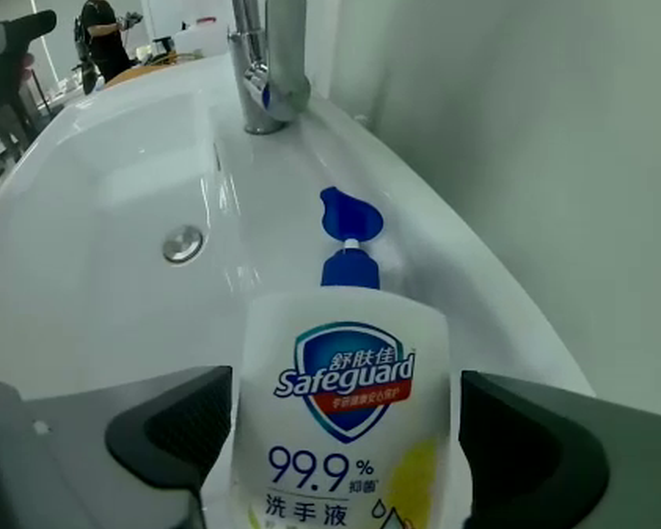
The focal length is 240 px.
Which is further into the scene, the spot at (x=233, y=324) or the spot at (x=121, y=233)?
The spot at (x=121, y=233)
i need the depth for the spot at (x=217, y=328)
10.1 inches
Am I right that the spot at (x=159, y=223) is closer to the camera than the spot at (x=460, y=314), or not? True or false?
False
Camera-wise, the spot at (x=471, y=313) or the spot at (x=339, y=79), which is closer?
The spot at (x=471, y=313)
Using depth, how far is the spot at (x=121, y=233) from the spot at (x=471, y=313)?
19.2 inches
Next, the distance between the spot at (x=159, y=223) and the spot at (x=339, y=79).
16.7 inches
